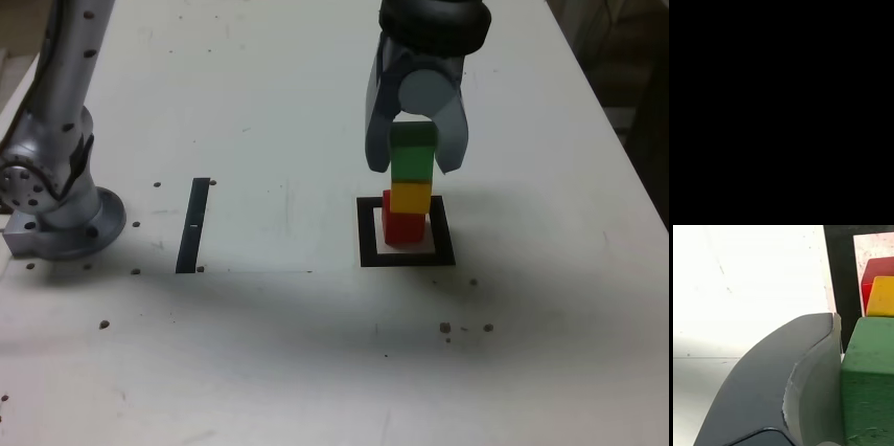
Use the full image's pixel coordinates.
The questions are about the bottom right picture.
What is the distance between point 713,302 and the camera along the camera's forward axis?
10.85 inches

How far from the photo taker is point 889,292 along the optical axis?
0.164 meters

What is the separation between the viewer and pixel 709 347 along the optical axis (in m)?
0.302

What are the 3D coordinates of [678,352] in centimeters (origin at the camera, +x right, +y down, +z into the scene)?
(-8.8, 1.5, 31.6)

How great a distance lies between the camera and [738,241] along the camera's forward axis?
0.242 m

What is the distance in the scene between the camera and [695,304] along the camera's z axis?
28.2cm

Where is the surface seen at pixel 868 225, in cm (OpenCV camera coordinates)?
(5.1, -6.7, 20.8)

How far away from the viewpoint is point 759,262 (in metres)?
0.245

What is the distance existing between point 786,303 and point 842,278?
0.150ft

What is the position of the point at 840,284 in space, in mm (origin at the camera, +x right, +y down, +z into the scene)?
(39, -34, 234)

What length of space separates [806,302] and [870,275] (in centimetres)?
6.4

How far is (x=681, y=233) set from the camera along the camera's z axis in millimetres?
252

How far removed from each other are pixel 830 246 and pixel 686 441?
26.9 cm

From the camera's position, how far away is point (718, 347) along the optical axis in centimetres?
29.9

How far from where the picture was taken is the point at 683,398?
0.347m
